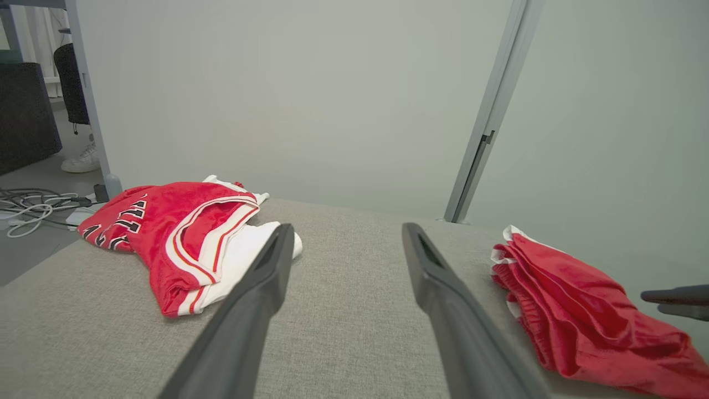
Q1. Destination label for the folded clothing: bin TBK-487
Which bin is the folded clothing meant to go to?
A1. Bin TBK-487

Q2. Looking at this photo, is the spot at column 80, row 149 farther from the camera than the spot at column 354, row 366? Write 1 for yes and 0 for no.
A2. 1

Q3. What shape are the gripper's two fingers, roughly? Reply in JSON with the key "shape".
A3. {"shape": "long and tapered"}

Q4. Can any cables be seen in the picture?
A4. Yes, on the left side.

Q5. What is the distance between the camera and the spot at column 88, row 266? (in cm)
A5. 27.9 centimeters

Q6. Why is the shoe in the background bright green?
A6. It isn't green; it's white.

Q7. Which has more distance from the camera: the folded garment located at column 570, row 310 or the spot at column 478, row 231?
A7. the spot at column 478, row 231

